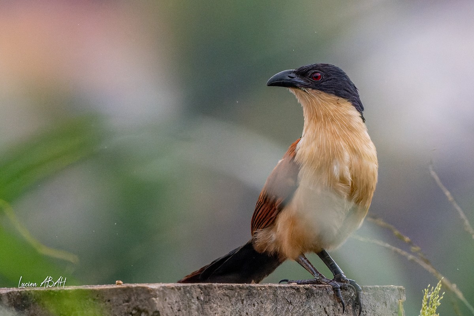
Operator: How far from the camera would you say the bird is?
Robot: 45.2 cm
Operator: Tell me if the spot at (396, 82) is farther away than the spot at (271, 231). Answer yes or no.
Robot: yes
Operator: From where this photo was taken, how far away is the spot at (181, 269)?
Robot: 57.1 cm
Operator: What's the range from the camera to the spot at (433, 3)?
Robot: 60.9 cm
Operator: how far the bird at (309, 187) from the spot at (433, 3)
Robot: 26.7 cm
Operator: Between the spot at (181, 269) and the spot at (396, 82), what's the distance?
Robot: 26.9 cm
